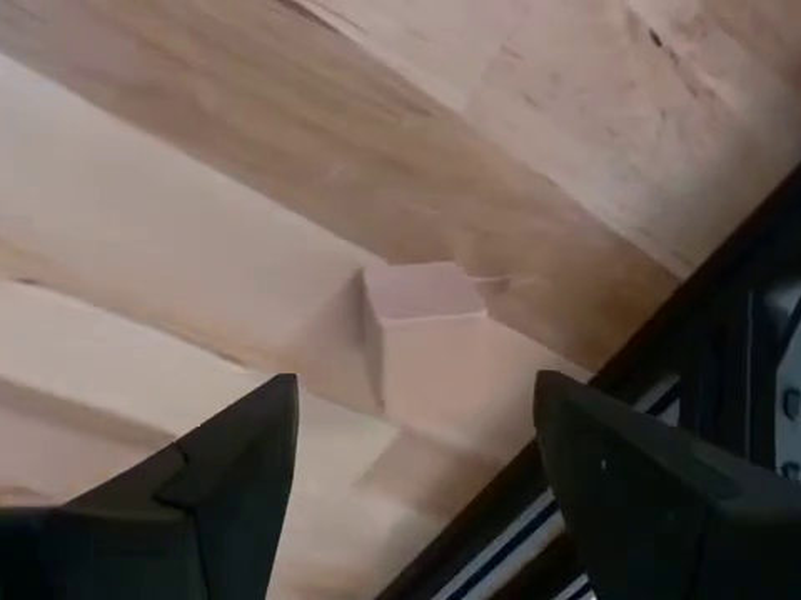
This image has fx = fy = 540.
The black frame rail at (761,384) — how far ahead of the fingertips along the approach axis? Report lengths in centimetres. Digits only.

3

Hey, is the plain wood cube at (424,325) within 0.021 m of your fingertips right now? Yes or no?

no

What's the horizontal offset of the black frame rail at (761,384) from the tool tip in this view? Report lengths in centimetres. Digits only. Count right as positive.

+10

